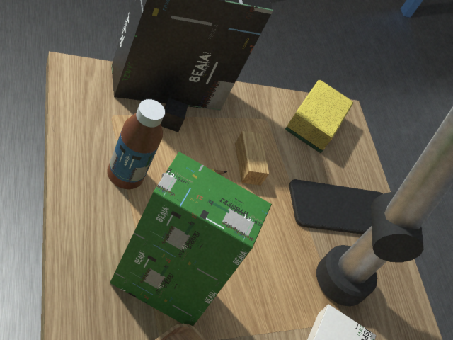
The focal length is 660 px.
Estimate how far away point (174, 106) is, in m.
0.89
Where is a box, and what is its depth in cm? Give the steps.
Position in the image: (190, 240)
Edges: (141, 215), (235, 268)
Apparent size = √((235 − 141)² + (268 − 215)²) = 108 px
Physical size ≈ 10.3 cm
Distance = focal length × physical size / apparent size = 660 × 10.3 / 108 = 62.9 cm
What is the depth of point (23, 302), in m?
1.47
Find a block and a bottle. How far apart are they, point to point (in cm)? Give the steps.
Block: pixel (251, 158), depth ≈ 88.0 cm
Bottle: pixel (136, 145), depth ≈ 74.7 cm
Gap in the image plane ≈ 13.6 cm
Depth gap = 88.0 − 74.7 = 13.3 cm
Straight-line distance = √(gap in the image plane² + depth gap²) = √(13.6² + 13.3²) = 19.0 cm
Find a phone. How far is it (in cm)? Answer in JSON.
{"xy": [332, 206], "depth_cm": 90.8}
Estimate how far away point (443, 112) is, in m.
2.50
